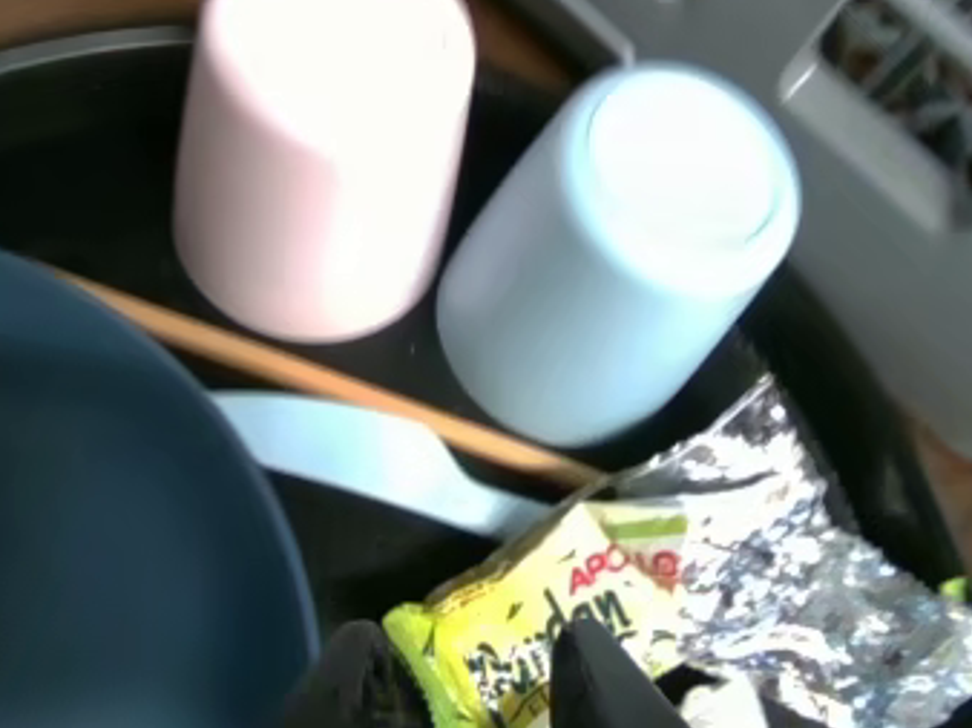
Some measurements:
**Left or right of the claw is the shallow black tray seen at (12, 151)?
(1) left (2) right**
1

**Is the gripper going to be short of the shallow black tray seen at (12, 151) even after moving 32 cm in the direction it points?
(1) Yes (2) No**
2

